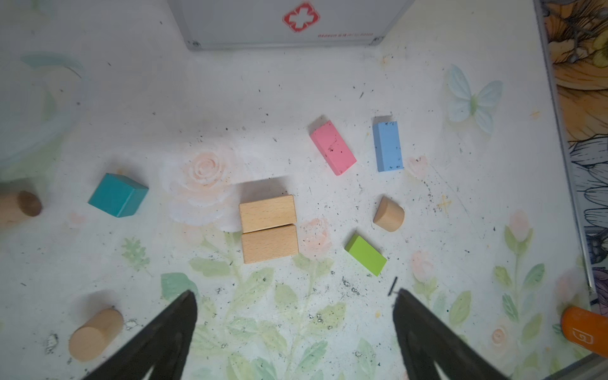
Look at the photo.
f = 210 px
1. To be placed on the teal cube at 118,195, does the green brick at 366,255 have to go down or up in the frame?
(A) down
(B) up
(B) up
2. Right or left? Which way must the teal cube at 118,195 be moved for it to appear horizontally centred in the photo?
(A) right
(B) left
(A) right
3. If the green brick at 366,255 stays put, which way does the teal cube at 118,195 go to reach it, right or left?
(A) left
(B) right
(B) right
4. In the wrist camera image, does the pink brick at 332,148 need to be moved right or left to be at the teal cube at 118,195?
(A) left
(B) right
(A) left
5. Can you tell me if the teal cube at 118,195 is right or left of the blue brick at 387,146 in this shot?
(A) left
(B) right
(A) left
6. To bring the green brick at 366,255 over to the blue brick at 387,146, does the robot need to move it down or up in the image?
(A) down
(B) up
(B) up
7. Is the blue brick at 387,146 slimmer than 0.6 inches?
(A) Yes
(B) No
(B) No
